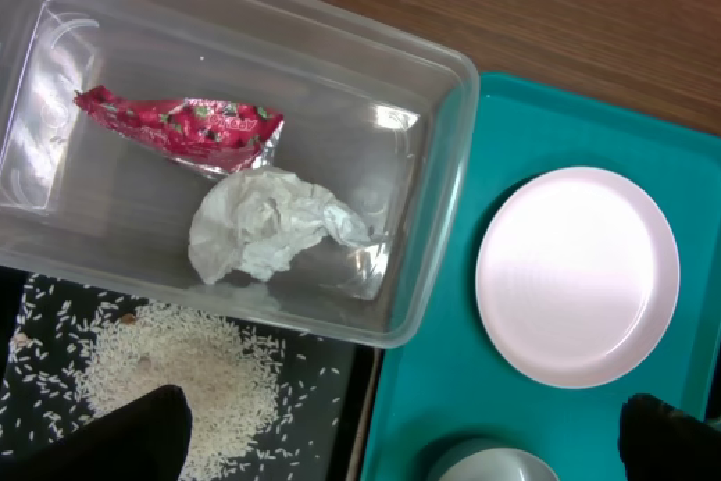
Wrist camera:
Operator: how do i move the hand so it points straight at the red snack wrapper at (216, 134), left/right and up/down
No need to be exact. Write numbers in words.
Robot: left by fourteen centimetres and up by zero centimetres
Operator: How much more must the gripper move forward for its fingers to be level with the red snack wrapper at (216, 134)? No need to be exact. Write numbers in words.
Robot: twenty-six centimetres
